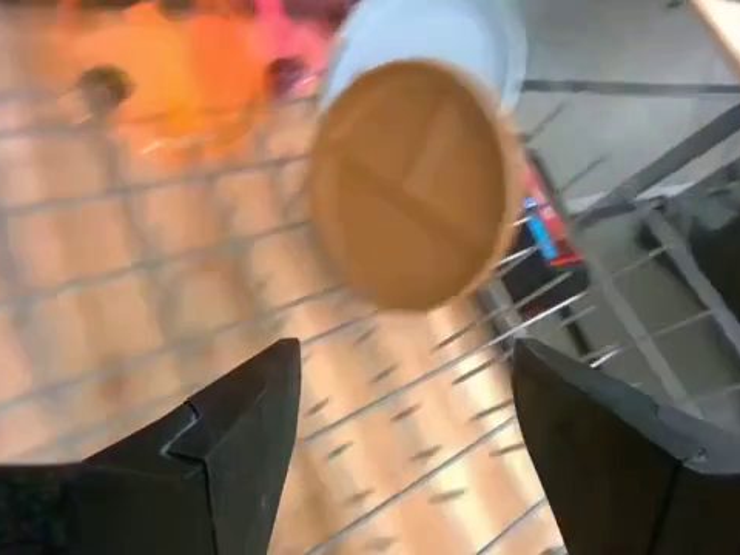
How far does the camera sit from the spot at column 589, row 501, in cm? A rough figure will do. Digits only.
8
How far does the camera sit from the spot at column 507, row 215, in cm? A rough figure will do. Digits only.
31
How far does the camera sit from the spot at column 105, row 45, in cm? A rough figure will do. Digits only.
49
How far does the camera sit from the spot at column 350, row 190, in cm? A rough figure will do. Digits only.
41
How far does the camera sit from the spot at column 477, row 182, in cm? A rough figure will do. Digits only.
34
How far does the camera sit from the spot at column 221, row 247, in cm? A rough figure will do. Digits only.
45
